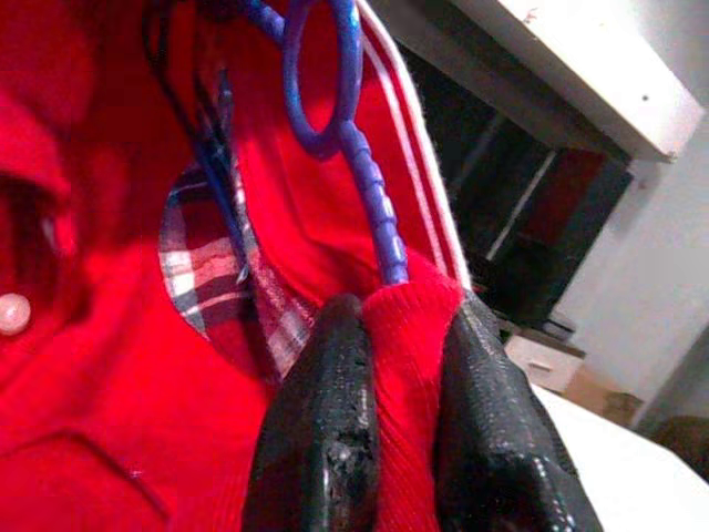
Q: What's the z-distance of the surface at (378, 320) from the camera? No need to be exact.
A: around 3 inches
Q: what is the distance from camera to the surface at (348, 135) minus the distance to the surface at (483, 484)
No need to be exact.
A: around 2 inches
Q: How far away from the viewer does the surface at (195, 228) sit? No need to be exact.
A: around 7 inches
